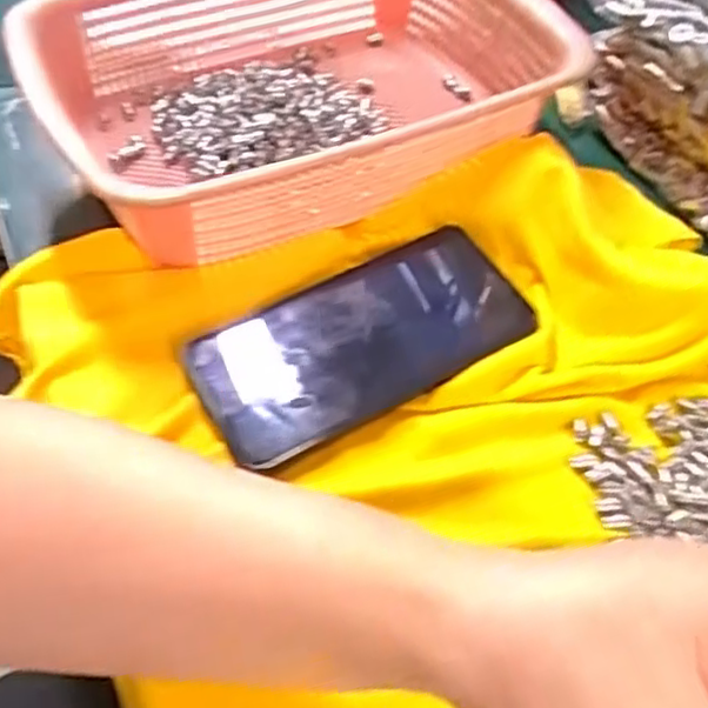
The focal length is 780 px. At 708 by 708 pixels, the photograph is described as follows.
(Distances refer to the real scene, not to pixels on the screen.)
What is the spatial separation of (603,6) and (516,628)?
38.6cm

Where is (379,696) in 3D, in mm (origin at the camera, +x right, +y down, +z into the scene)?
(9, 122, 277)

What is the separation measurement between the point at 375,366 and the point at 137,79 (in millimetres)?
276

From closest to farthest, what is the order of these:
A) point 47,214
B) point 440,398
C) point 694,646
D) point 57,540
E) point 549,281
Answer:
point 694,646 < point 57,540 < point 440,398 < point 549,281 < point 47,214

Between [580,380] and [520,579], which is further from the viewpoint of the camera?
[580,380]

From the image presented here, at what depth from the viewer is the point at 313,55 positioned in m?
0.536

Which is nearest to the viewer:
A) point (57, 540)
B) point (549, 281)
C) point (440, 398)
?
point (57, 540)

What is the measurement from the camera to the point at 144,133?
0.469m

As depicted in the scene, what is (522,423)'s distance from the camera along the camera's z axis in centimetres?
36.0

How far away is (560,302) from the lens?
15.63 inches

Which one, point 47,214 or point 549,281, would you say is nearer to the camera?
point 549,281

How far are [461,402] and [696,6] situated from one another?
250mm

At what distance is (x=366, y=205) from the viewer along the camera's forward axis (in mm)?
421

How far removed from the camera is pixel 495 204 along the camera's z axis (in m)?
0.404

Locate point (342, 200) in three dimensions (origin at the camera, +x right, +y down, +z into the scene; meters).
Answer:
(-0.006, -0.081, 0.406)

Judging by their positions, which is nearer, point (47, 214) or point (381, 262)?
point (381, 262)

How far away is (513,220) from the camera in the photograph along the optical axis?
40.4 centimetres

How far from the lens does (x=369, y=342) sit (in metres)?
0.369

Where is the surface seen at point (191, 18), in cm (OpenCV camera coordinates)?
(-10.5, -21.6, 49.6)

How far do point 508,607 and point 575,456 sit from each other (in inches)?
6.44

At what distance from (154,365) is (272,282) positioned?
2.76 inches

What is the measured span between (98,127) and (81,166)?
154mm

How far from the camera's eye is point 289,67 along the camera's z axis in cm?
53.2
